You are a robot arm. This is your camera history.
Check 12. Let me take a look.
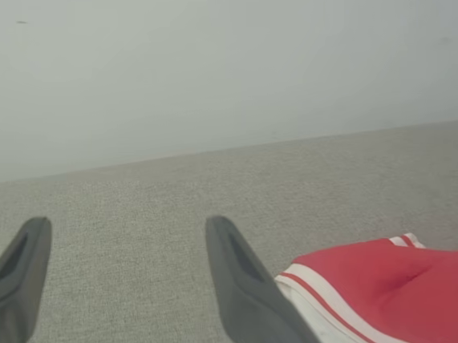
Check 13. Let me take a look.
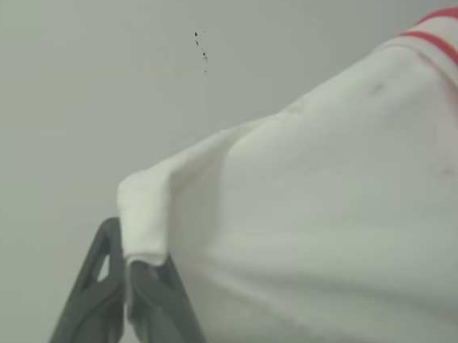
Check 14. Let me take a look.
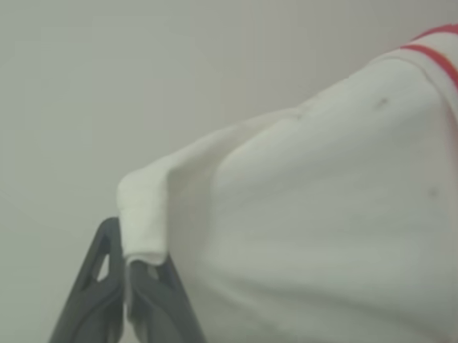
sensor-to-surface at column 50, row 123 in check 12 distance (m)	0.568
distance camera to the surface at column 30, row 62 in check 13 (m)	0.435
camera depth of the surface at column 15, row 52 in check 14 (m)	0.317
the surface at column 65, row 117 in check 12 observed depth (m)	0.572
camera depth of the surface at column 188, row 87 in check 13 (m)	0.477
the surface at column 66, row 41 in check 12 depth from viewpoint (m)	0.531
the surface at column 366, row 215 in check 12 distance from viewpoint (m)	0.348
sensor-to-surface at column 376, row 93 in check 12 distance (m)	0.722
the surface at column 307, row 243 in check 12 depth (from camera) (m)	0.311
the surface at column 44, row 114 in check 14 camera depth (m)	0.322
